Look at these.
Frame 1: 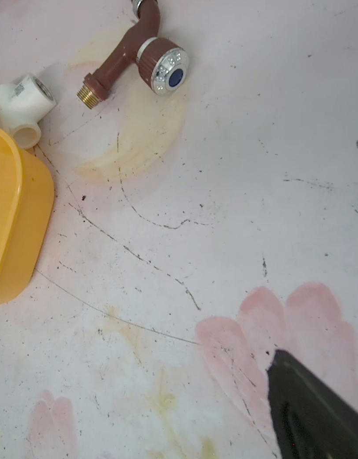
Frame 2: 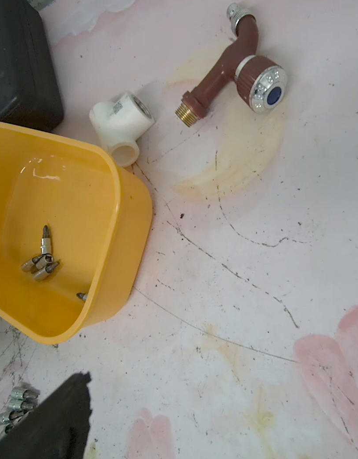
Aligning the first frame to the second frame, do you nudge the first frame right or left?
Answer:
right
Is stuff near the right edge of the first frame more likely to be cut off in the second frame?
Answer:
yes
